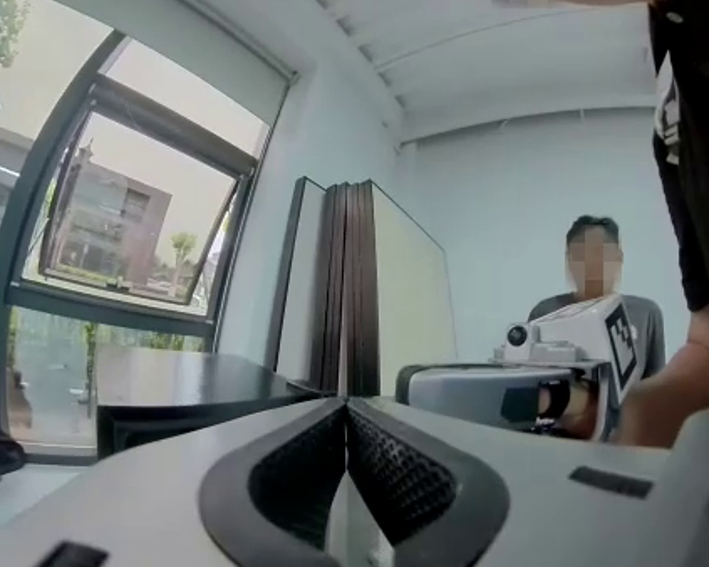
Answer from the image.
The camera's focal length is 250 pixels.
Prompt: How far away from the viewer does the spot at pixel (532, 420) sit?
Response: approximately 13.8 centimeters

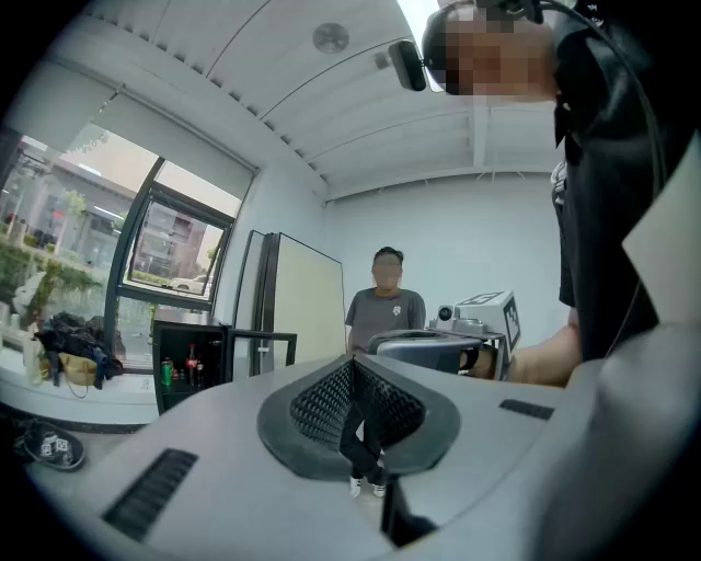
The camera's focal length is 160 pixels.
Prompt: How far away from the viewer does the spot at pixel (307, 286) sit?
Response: approximately 146.1 centimeters

